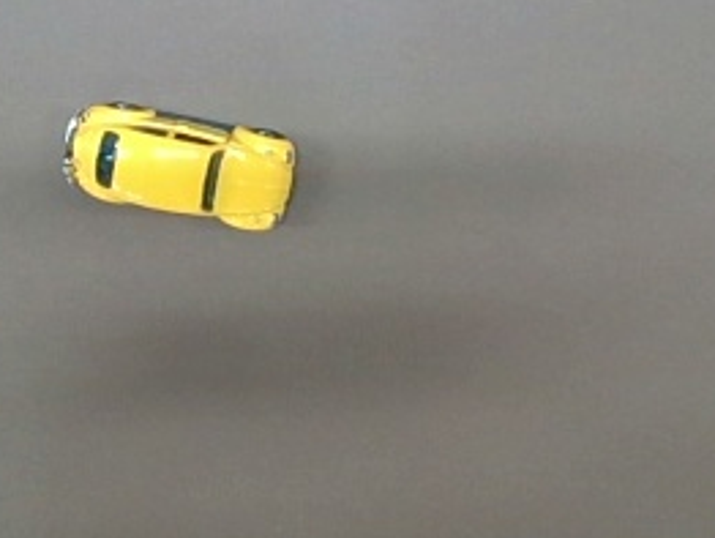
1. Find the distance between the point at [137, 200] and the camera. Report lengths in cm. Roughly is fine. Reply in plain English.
The distance from the camera to the point at [137, 200] is 49 cm.
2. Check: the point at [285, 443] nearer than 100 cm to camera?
Yep.
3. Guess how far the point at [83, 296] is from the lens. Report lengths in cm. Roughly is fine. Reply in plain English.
Looking through the camera, the point at [83, 296] is about 54 cm away.
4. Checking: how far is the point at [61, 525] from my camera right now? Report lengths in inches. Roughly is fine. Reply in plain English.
In camera coordinates, the point at [61, 525] has a depth of 22 in.
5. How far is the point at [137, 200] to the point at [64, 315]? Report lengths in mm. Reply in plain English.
The distance separating the point at [137, 200] and the point at [64, 315] is roughly 87 mm.
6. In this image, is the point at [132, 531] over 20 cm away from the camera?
Yep.
